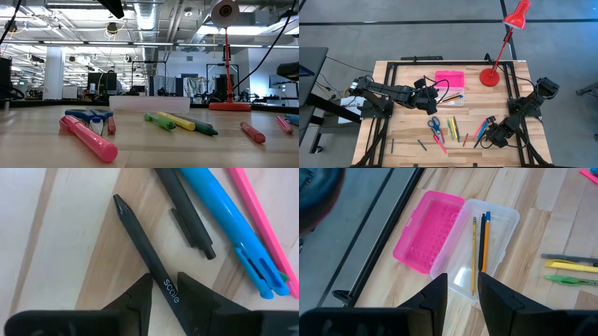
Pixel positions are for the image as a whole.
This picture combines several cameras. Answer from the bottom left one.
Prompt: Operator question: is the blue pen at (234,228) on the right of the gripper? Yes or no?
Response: yes

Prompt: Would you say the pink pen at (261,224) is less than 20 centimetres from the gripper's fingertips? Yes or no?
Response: yes

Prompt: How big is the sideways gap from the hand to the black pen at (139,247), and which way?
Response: left by 16 millimetres

